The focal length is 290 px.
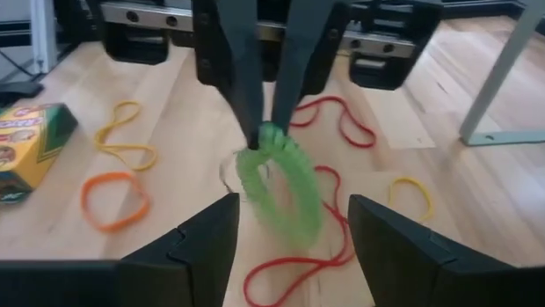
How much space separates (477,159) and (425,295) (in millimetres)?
236

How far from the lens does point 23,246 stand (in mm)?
205

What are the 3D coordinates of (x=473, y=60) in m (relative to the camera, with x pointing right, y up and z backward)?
(0.266, 0.123, -0.373)

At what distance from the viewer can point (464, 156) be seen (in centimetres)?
24.8

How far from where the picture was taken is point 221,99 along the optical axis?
333 millimetres

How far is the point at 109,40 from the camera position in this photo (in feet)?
0.531

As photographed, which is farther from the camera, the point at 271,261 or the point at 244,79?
the point at 271,261

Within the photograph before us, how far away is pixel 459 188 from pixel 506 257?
2.26 inches

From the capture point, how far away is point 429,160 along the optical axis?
0.247m

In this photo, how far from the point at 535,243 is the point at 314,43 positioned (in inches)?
7.84

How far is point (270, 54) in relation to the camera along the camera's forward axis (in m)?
0.135

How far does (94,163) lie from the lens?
26.5cm

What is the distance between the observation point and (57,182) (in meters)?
0.250

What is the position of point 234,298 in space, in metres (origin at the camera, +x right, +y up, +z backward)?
(-0.023, -0.089, -0.172)

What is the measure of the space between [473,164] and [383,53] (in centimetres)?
14.8

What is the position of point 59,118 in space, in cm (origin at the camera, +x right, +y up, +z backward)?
(-21.5, 3.6, -28.4)

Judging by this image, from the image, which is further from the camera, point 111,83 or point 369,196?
point 111,83

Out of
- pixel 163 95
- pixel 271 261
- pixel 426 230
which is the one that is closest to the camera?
pixel 426 230

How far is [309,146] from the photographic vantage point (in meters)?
0.268

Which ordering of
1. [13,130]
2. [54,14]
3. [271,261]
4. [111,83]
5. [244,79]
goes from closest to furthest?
[244,79] < [271,261] < [13,130] < [111,83] < [54,14]

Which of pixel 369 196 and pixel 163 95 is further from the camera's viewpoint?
pixel 163 95

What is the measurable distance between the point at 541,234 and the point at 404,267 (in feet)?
0.646
